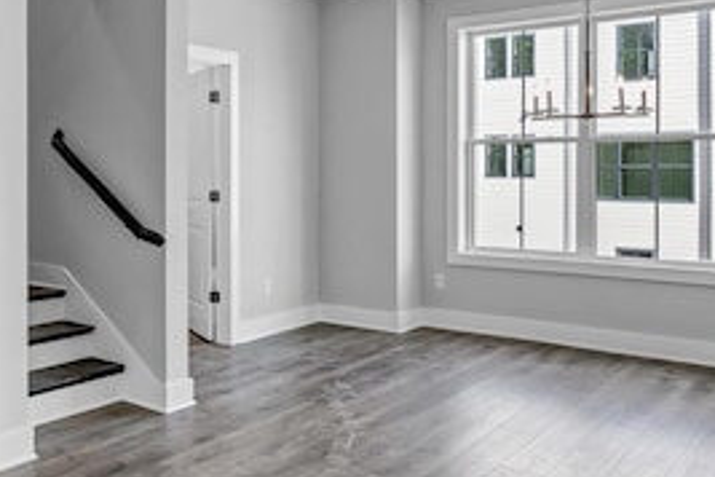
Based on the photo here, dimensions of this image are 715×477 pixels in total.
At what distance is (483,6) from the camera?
255 inches

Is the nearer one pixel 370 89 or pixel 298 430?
pixel 298 430

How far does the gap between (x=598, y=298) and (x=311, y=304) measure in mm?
2116

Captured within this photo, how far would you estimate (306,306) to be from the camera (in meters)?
6.71

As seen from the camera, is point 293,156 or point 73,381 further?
point 293,156

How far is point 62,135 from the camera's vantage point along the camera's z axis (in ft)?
15.4

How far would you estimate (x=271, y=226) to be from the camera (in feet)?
20.4

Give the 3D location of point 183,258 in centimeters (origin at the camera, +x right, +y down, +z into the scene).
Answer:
(-98, 11, 445)

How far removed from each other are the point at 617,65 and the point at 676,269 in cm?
146

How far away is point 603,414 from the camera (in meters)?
4.68

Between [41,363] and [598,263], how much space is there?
3.92m

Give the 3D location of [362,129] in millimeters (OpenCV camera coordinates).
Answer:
(14, -879, 6567)

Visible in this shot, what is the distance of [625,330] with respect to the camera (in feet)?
20.3

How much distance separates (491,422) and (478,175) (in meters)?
2.76

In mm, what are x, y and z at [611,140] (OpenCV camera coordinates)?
(1752, -723, 6224)

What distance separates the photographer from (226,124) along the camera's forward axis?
18.8ft

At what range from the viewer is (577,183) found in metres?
6.37

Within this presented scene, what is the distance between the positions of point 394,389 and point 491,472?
126cm

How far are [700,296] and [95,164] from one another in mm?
4034

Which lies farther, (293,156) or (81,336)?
(293,156)

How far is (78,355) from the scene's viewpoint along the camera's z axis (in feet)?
14.9
